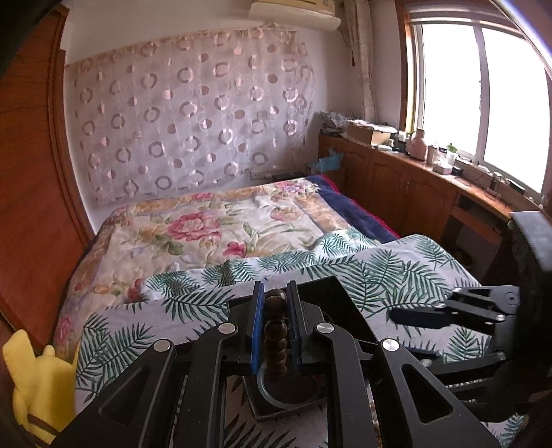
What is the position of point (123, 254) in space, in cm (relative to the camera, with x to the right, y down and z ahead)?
(-65.0, 8.5, 73.4)

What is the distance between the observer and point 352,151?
166.0 centimetres

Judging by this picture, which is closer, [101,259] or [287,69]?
[101,259]

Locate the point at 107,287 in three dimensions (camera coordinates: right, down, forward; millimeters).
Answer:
(-590, 187, 555)

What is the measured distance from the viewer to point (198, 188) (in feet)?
6.20

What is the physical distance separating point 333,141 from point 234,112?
38.31 inches

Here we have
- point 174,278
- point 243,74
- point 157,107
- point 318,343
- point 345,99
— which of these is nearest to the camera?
point 318,343

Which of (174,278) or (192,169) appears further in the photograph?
(192,169)

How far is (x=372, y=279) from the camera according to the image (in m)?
0.30

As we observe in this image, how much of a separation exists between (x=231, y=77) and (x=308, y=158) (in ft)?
3.73

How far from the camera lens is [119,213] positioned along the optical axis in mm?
994

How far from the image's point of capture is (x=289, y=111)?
1.78 meters

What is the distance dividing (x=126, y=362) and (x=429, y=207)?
153.5 centimetres

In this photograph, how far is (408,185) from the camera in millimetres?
1224

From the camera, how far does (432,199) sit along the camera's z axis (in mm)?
1066

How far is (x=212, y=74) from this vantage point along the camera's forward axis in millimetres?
1373

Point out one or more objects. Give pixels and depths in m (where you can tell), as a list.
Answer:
- brown wooden bead bracelet (275, 331)
- yellow plush toy (31, 389)
- floral quilt (207, 231): 0.931 m

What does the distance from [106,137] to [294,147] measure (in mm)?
1821
